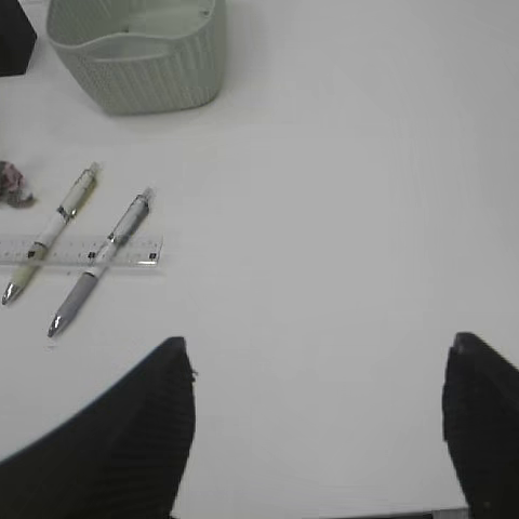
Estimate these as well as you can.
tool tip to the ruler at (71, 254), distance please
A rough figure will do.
Around 37 cm.
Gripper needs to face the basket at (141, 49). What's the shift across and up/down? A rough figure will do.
15 cm to the left; 3 cm up.
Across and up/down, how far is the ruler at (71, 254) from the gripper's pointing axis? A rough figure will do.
19 cm to the left; 12 cm down.
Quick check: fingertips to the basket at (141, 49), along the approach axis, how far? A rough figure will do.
Around 40 cm.
